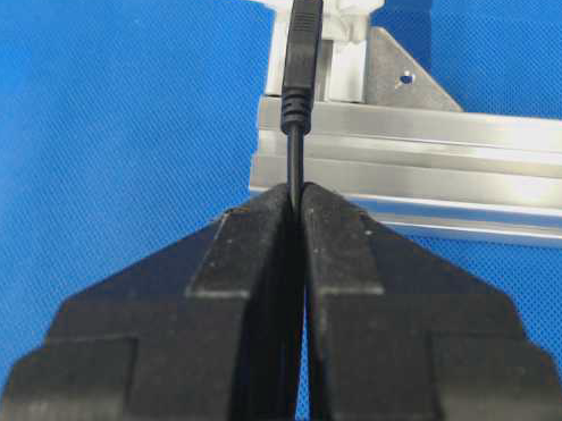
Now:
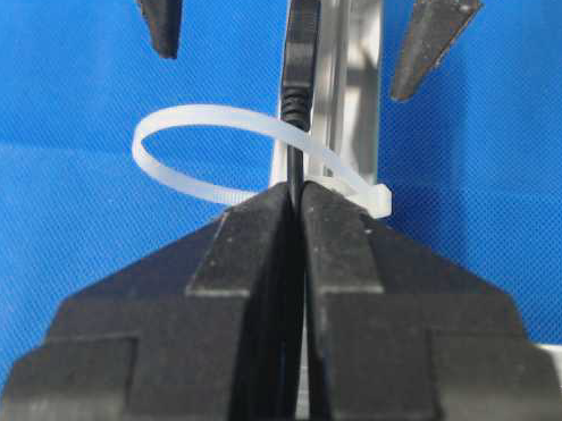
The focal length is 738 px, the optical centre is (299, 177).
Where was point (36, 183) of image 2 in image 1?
[71, 5]
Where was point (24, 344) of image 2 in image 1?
[63, 134]
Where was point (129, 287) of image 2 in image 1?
on the gripper
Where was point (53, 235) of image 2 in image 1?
[87, 48]
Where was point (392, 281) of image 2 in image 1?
on the gripper
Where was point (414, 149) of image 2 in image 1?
out of view
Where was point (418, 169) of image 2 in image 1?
out of view
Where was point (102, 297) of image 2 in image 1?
on the gripper
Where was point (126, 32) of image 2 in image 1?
out of view
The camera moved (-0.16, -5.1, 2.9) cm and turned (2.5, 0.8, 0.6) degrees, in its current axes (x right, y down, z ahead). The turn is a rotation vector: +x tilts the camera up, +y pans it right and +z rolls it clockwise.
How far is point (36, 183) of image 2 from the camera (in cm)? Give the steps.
Match in image 1: (71, 5)
Lens distortion: small
With the camera's turn undone = (71, 5) rotated by (-2.5, -0.8, -0.6) degrees = (60, 40)
Disparity in y = 40 − 183 = -143 px
Pixels from centre = 40 − 177 = -137 px
Depth = (focal length × move down − pixels from centre × move ahead) / disparity = (738 × (-5.1) − (-137) × 2.9) / (-143) = (-3763.8 − (-397.3)) / (-143) = -3366.5 / (-143) = 23.5 cm
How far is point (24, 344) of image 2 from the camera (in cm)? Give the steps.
Match in image 1: (63, 134)
Lens distortion: small
With the camera's turn undone = (63, 134) rotated by (-2.5, -0.8, -0.6) degrees = (52, 169)
Disparity in y = 169 − 344 = -175 px
Pixels from centre = 169 − 177 = -8 px
Depth = (focal length × move down − pixels from centre × move ahead) / disparity = (738 × (-5.1) − (-8) × 2.9) / (-175) = (-3763.8 − (-23.2)) / (-175) = -3740.6 / (-175) = 21.4 cm
